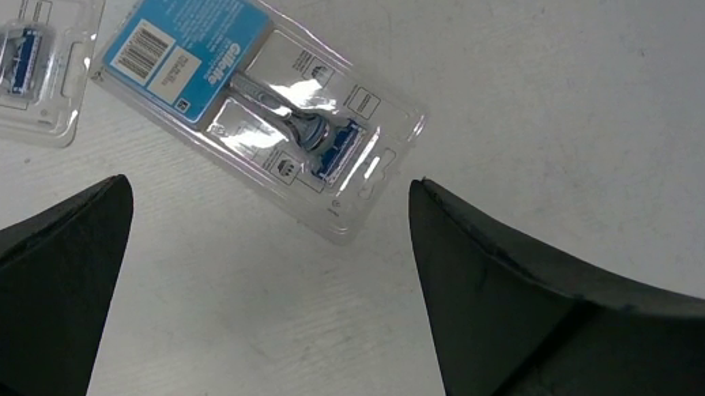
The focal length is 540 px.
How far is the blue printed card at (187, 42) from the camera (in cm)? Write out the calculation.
Real size ≈ 6.8 cm
Edges: (140, 6), (230, 74)
Size in the image = √((230 - 140)² + (74 - 6)²) = 113 px
Distance = focal length · real size / size in the image = 540 · 6.8 / 113 = 32.5 cm
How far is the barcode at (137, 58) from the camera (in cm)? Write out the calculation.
Real size ≈ 3.1 cm
Edges: (127, 74), (157, 30)
Size in the image = √((157 - 127)² + (74 - 30)²) = 53 px
Distance = focal length · real size / size in the image = 540 · 3.1 / 53 = 31.6 cm
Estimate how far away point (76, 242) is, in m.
0.111
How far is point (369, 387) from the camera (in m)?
0.326
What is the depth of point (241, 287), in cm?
32.8
